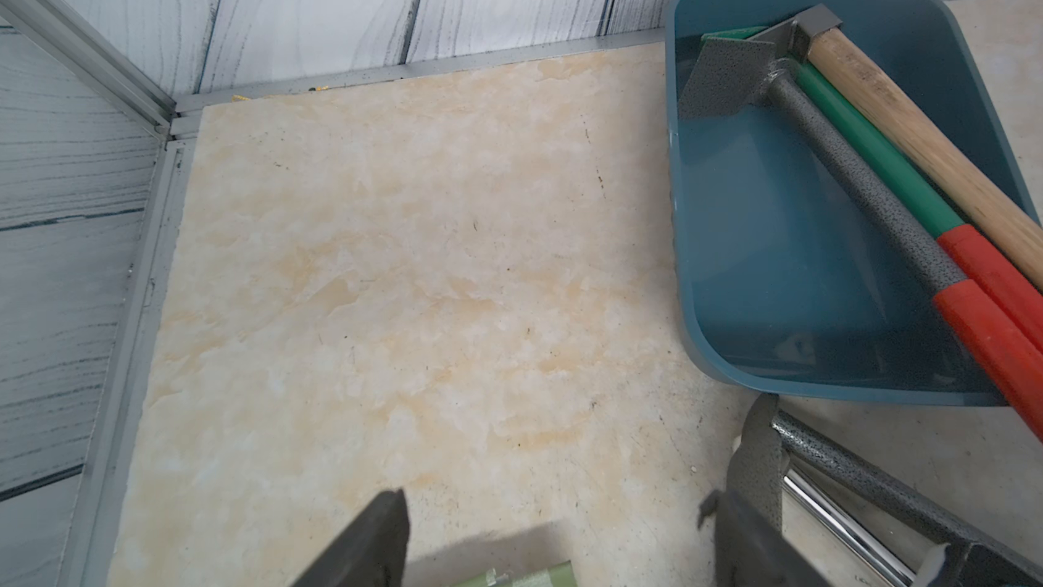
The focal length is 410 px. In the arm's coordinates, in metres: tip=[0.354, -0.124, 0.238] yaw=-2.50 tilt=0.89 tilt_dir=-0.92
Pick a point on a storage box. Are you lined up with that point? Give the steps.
Storage box: pixel (772, 236)
Spot straight below the gripper: (549, 480)
Gap right in the picture ≈ 0.193 m
Gap up in the picture ≈ 0.178 m
Picture right, in the arm's axes = (cos(yaw), sin(yaw)) = (cos(-2.50), sin(-2.50)) = (-0.801, -0.598)
Picture up, in the arm's axes = (-sin(yaw), cos(yaw)) = (0.598, -0.801)
Move = gap right × picture right + gap up × picture up = 0.193 × (-0.801, -0.598) + 0.178 × (0.598, -0.801) = (-0.048, -0.258) m
Target = tip + move = (0.354, -0.124) + (-0.048, -0.258) = (0.306, -0.382) m
Length of the move = √((-0.048)² + (-0.258)²) = 0.262 m
Lined up (within 0.02 m)? 0.262 ≥ 0.02, so no
